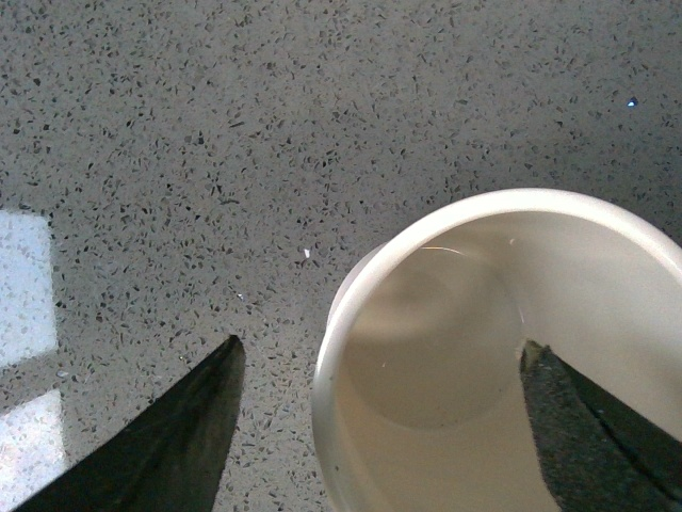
<question>how much further does the gripper need to advance to be level with the mug
No need to be exact.</question>
<answer>Close to 0.04m.</answer>
<question>For the fingers to point straight at the mug, how much horizontal and vertical travel is needed? No need to be exact.</question>
<answer>Shift it 0.02m to the right and 0.07m down.</answer>
